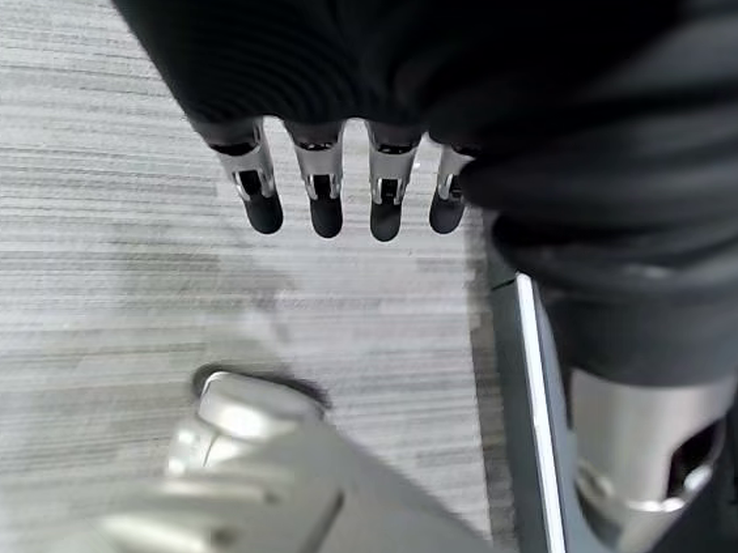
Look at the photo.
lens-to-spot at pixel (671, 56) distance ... 1.7 in
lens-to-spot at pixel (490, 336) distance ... 26.8 in
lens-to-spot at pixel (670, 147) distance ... 1.8 in
